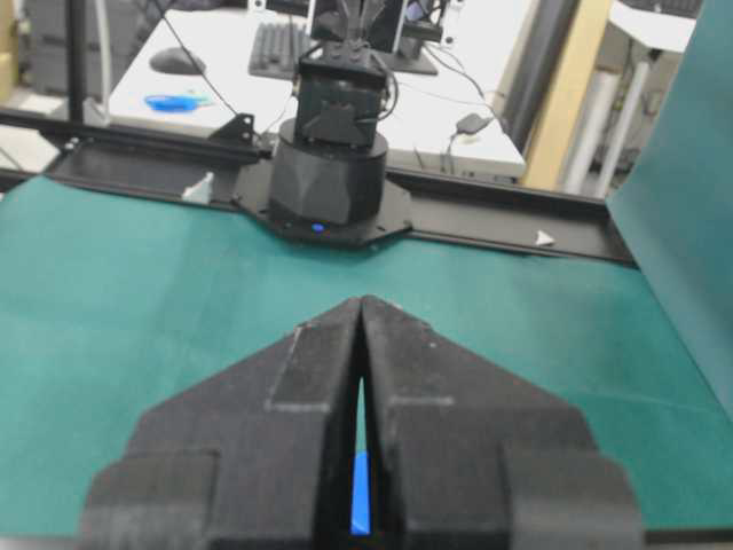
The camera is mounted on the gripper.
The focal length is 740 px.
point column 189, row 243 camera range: 70 centimeters.
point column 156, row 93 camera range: 105 centimeters.
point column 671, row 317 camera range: 71 centimeters.
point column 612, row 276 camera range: 79 centimeters.
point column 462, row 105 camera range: 126 centimeters.
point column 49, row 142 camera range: 85 centimeters.
